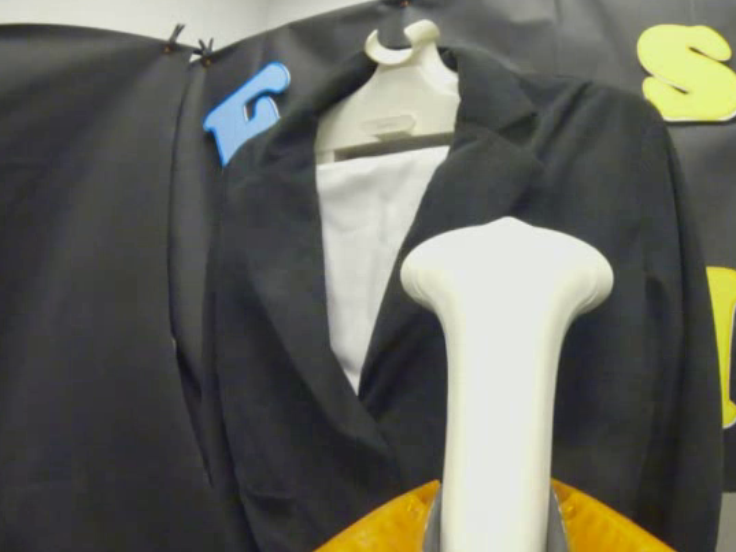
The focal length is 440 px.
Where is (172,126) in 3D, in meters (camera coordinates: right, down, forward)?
(-0.523, -0.423, 0.969)

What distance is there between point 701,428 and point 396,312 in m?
0.221

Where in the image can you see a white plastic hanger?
[391, 103]

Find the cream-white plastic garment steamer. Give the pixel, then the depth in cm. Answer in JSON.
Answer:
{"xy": [500, 454], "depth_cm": 10.8}

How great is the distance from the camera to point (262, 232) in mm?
352

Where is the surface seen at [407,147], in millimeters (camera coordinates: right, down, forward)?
(25, -113, 326)

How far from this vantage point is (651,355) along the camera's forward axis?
22.3 centimetres

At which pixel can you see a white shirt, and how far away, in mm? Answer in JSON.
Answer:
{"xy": [365, 234], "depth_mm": 322}

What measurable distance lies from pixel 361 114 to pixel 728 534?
599 millimetres

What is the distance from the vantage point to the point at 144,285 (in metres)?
0.893

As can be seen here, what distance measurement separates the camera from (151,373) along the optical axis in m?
0.865

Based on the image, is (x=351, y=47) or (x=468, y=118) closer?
(x=468, y=118)

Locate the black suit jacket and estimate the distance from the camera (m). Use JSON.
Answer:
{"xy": [640, 300], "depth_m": 0.227}

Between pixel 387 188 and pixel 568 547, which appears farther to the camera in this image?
pixel 387 188

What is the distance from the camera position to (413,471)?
27.1 centimetres

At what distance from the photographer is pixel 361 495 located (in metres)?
0.286

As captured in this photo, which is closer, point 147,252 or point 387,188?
point 387,188

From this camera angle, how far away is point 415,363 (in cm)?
27.5

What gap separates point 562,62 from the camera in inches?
24.87

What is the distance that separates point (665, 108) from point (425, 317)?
61.7 cm

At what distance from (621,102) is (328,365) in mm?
300
